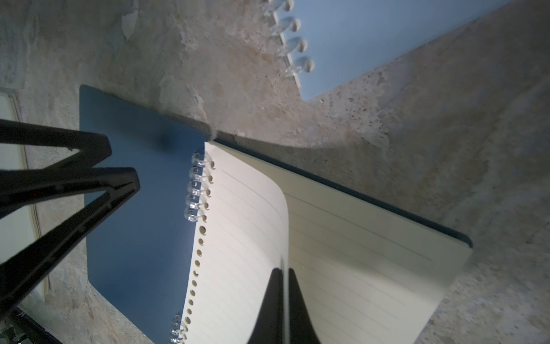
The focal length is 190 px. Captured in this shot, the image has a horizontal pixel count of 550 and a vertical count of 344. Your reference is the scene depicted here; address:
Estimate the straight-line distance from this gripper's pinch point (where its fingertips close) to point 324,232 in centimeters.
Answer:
3.7

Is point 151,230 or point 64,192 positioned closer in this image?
point 64,192

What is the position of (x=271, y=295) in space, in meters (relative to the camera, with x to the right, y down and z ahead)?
(-0.002, 0.046, 0.076)

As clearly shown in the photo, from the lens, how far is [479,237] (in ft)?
0.290

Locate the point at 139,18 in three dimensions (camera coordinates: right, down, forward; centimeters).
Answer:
(-9.8, -10.0, 13.6)

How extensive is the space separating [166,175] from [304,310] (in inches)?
5.31

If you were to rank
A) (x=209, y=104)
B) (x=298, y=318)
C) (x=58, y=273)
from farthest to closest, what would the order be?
(x=58, y=273)
(x=209, y=104)
(x=298, y=318)

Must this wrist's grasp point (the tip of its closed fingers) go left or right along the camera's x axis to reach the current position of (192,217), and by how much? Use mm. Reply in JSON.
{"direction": "left", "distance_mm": 66}

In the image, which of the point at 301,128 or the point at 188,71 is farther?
the point at 188,71

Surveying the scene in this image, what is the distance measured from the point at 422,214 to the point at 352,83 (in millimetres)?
69

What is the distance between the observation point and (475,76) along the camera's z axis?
0.080 metres

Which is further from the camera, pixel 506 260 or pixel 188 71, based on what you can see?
pixel 188 71

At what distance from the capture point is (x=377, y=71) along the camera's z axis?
91 millimetres

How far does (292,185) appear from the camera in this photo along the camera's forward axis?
115 mm

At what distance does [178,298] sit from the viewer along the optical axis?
17.2cm

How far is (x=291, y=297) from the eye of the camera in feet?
0.245

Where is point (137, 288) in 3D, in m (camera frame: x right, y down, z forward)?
(-0.141, 0.111, 0.194)

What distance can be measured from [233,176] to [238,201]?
16 mm

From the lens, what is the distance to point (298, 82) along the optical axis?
10.4 cm

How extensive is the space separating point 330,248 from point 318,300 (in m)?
0.035

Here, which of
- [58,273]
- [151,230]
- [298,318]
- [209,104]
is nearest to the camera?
[298,318]

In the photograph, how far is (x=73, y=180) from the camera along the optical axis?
94 millimetres

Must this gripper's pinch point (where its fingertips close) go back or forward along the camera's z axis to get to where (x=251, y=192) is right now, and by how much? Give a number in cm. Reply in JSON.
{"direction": "forward", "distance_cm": 2.9}

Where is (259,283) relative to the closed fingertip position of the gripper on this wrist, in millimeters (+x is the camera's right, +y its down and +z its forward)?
(-13, 23, 40)

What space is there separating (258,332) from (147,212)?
151mm

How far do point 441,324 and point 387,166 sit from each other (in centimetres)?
8.2

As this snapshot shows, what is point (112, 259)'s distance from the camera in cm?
20.1
